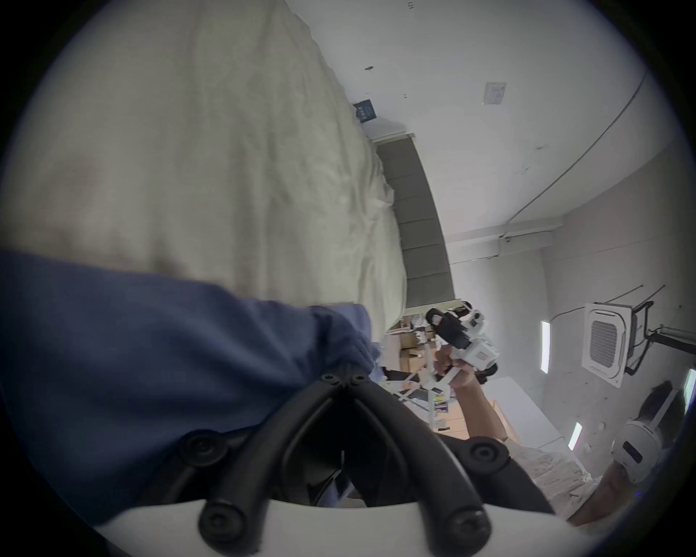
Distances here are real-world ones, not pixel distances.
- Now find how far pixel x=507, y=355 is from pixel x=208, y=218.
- about 6839 millimeters
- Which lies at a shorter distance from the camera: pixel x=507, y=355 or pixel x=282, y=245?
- pixel x=282, y=245
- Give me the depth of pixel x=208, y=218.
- about 97 millimeters
